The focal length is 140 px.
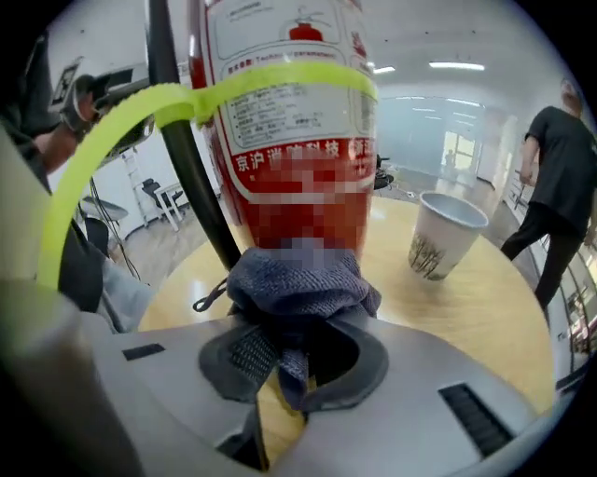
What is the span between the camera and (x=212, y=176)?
3.39m

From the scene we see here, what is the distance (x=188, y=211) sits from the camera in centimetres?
276.7

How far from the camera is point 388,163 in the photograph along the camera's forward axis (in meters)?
4.08

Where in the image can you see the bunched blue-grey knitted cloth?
(298, 279)

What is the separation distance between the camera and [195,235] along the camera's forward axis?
186.3 centimetres

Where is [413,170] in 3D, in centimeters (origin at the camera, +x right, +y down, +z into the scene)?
(369.7, -207.7, 343.6)

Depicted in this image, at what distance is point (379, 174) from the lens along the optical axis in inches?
49.56

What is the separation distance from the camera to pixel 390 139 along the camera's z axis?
3.58 metres

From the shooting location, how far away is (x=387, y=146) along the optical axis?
378.1 centimetres

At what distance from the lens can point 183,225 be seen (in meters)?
2.21

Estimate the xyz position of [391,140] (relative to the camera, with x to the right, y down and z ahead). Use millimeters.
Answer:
(3129, -3188, 3576)
